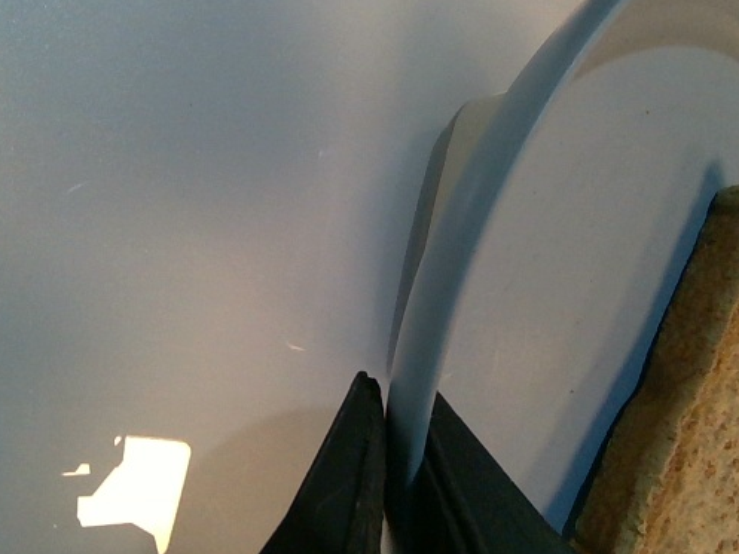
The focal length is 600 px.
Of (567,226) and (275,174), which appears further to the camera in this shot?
(275,174)

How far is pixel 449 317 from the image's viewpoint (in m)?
0.084

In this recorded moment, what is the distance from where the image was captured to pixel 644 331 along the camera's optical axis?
14.5cm

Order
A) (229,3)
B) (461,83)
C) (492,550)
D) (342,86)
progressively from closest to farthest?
(492,550), (229,3), (342,86), (461,83)

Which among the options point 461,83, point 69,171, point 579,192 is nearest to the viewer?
point 579,192

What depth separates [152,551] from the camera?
361mm

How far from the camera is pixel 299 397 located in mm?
418

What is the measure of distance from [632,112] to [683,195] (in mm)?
31

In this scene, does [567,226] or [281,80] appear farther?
[281,80]

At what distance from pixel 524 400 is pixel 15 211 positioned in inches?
11.64

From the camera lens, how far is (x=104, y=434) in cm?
34.1

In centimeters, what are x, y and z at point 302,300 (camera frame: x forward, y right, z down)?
(41.6, -4.7, 1.7)

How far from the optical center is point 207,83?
1.213ft

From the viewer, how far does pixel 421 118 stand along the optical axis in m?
0.471

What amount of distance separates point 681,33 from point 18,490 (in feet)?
1.188

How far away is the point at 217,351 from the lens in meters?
0.381

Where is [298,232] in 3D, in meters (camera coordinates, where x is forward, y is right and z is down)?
(0.412, -0.050, -0.031)

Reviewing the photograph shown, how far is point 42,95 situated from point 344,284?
0.228 meters

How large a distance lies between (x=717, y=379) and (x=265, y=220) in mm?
306

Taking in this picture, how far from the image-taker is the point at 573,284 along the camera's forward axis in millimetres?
125

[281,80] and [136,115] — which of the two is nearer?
[136,115]

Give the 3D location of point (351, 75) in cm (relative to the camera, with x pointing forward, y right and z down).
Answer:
(43.2, -1.3, -14.8)

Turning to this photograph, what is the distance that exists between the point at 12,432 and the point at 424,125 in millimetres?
353
